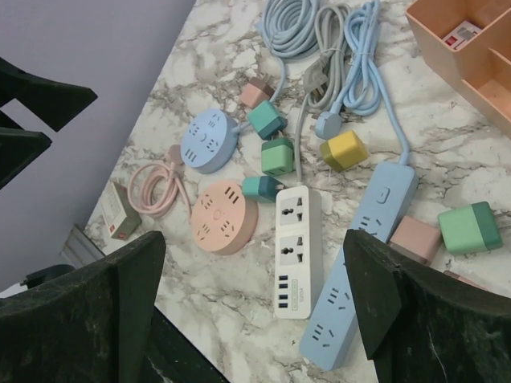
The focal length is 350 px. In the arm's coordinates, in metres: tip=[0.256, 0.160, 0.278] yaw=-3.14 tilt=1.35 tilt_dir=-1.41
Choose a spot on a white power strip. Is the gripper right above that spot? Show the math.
White power strip: at (297, 200)
Spot straight below the gripper: (414, 299)
Error right in the image ≈ -0.112 m
Error up in the image ≈ 0.125 m
Image right, in the arm's axes = (cos(yaw), sin(yaw)) = (cos(-3.14), sin(-3.14)) = (-1.000, -0.002)
Image up, in the arm's axes = (-sin(yaw), cos(yaw)) = (0.002, -1.000)
Move = error right * image right + error up * image up = -0.112 * (-1.000, -0.002) + 0.125 * (0.002, -1.000) = (0.112, -0.125) m
Target = tip + move = (0.256, 0.160) + (0.112, -0.125) = (0.368, 0.035) m
Length of the move = sqrt(0.112^2 + (-0.125)^2) = 0.168 m
Lined up (within 0.02 m)? 0.168 >= 0.02, so no
